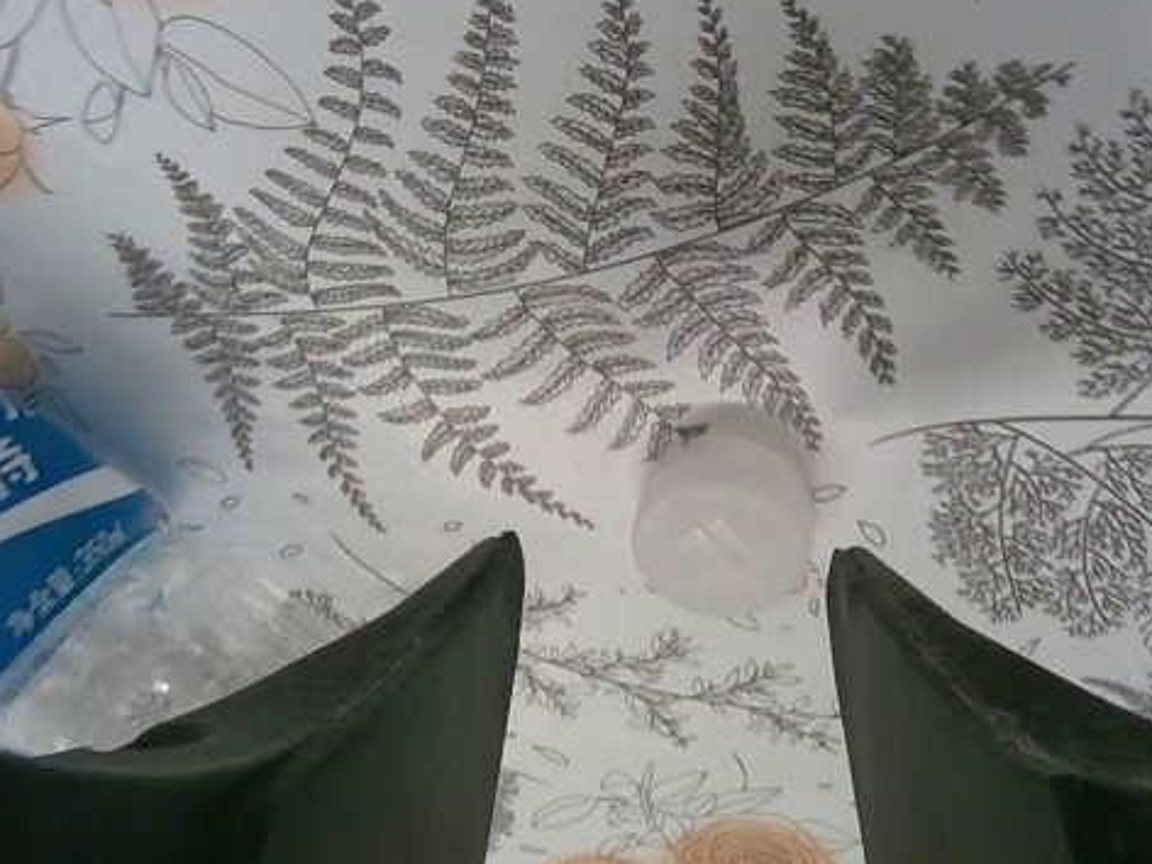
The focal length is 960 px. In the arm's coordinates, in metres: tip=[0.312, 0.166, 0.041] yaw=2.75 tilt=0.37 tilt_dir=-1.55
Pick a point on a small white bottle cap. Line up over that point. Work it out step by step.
Small white bottle cap: at (723, 516)
Spot straight below the gripper: (698, 465)
Error right in the picture: about 0.005 m
Error up in the picture: about -0.010 m
Picture right, in the arm's axes = (cos(yaw), sin(yaw)) = (cos(2.75), sin(2.75)) = (-0.924, 0.382)
Picture up, in the arm's axes = (-sin(yaw), cos(yaw)) = (-0.382, -0.924)
Move = error right * picture right + error up * picture up = 0.005 * (-0.924, 0.382) + (-0.010) * (-0.382, -0.924) = (-0.001, 0.011) m
Goal = tip + move = (0.312, 0.166) + (-0.001, 0.011) = (0.311, 0.177) m
Length of the move = sqrt((-0.001)^2 + 0.011^2) = 0.011 m
Lined up already (within 0.02 m)? 0.011 < 0.02, so yes
